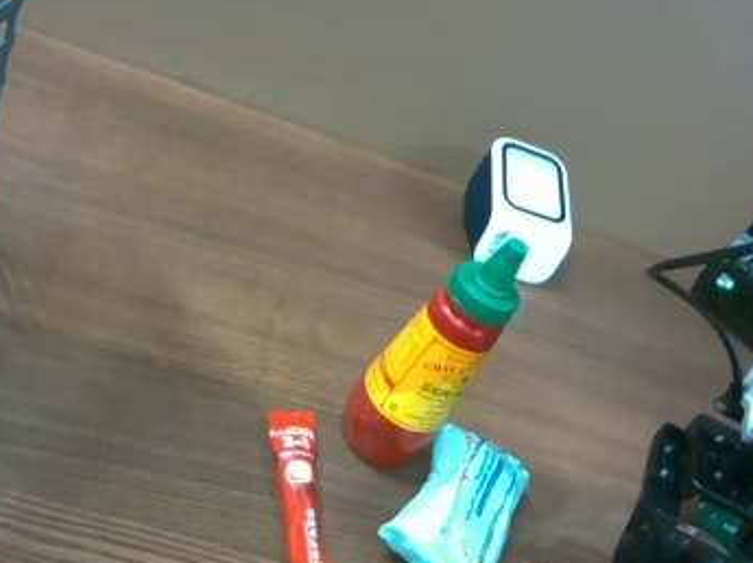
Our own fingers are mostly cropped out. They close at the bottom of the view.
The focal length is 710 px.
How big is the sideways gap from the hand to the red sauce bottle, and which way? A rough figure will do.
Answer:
7 cm right, approximately.
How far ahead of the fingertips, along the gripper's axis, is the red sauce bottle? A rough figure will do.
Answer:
30 cm in the pointing direction.
